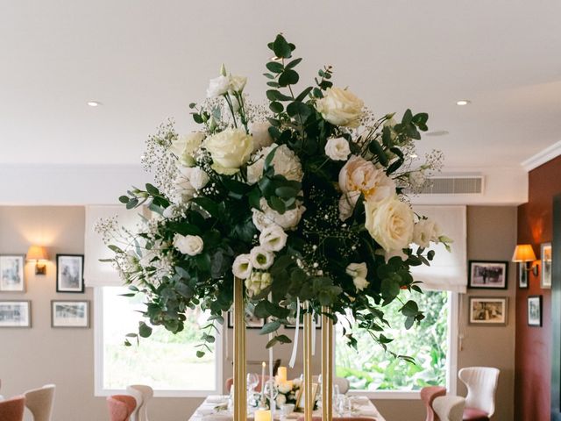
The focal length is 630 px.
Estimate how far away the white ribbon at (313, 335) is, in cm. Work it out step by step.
Endpoints: (313, 315), (313, 355)
True size ≈ 9.2 cm
Size in pixels = 355 - 315 = 40 px
Depth = focal length * true size / size in pixels = 630 * 9.2 / 40 = 144.9 cm
